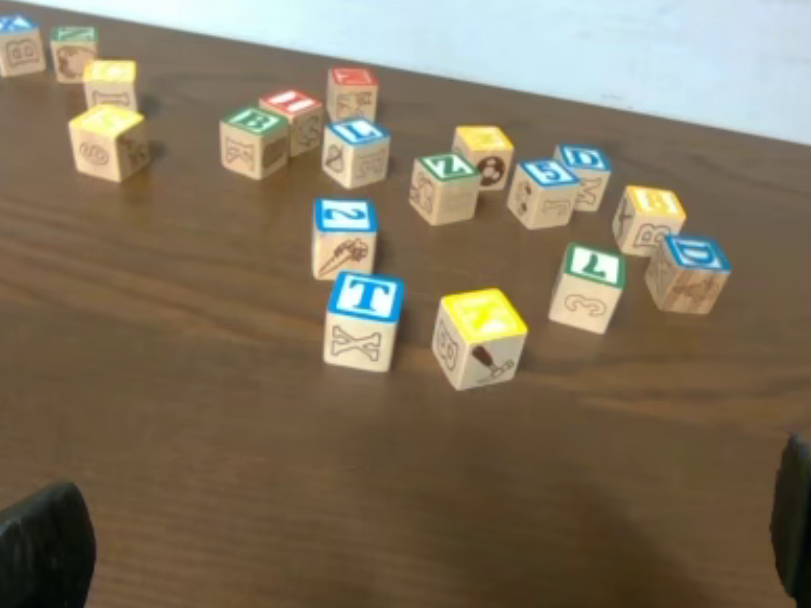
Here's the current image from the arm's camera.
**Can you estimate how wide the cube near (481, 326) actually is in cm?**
4.3 cm

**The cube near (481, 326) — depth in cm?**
28.5 cm

